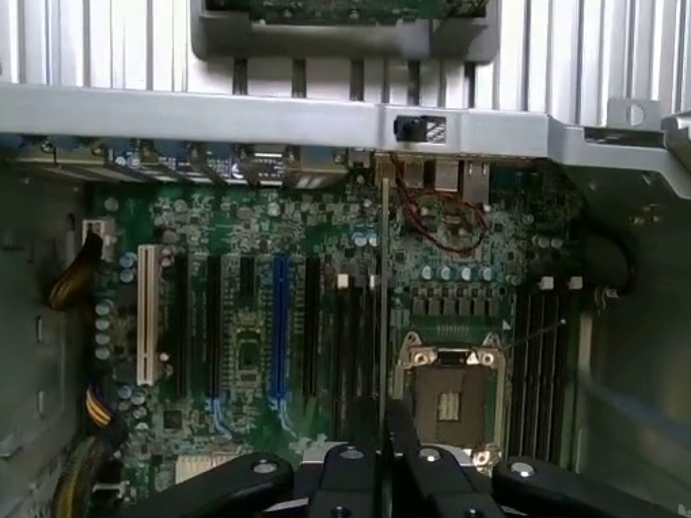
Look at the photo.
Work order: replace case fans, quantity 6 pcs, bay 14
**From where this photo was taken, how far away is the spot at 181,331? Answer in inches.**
13.1 in

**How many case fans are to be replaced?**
6 pcs

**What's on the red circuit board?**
The circuit board is green, not red.

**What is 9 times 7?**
63

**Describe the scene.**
A green motherboard sits inside an open metal computer case, with rows of expansion and memory slots and a CPU socket on the right. Loose cables run along the left side, and thin red wires lie near the top. A black gripper reaches in from the bottom edge.

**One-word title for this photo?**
Motherboard

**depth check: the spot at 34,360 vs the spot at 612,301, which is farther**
the spot at 612,301

